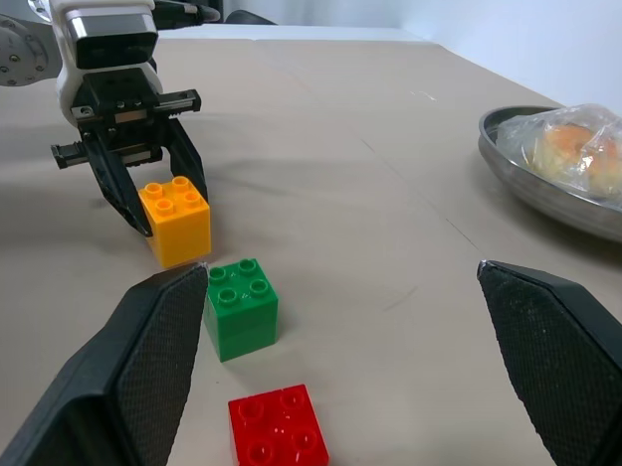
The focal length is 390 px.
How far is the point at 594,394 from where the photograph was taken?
0.062 metres

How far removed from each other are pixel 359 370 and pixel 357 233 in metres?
0.111

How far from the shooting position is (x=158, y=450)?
0.068 meters

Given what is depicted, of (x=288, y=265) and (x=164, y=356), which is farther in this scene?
(x=288, y=265)

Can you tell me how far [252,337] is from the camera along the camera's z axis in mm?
192

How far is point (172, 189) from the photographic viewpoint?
0.223 m

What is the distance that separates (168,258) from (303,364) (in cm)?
9.8

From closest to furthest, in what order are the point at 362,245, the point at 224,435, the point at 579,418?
the point at 579,418 < the point at 224,435 < the point at 362,245

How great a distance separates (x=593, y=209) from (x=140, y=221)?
0.931 ft

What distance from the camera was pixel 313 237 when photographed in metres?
0.274

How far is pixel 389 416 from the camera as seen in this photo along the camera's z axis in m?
0.180

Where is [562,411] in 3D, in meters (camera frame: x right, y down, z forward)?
(0.045, 0.032, 0.070)

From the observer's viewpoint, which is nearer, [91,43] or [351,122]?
[91,43]

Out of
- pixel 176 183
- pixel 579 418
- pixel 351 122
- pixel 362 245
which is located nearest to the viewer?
pixel 579 418

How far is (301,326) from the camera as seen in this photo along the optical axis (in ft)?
0.712

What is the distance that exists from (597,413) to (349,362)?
0.485ft

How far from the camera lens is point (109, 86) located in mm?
226

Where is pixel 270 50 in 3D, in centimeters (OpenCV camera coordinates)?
(-6.4, -28.7, 61.4)

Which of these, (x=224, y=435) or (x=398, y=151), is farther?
(x=398, y=151)

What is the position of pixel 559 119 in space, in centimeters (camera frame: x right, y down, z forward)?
(21.3, -9.7, 33.7)

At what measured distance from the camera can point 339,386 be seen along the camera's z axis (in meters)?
0.192

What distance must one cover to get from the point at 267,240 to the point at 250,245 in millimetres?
12

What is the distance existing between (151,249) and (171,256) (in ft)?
0.092
